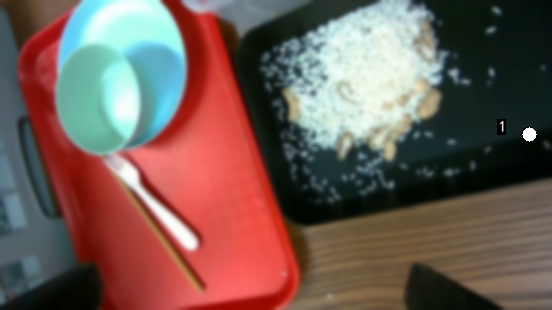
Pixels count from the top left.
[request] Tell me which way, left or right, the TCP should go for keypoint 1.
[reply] right
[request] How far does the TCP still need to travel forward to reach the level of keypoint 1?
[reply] 0.17 metres
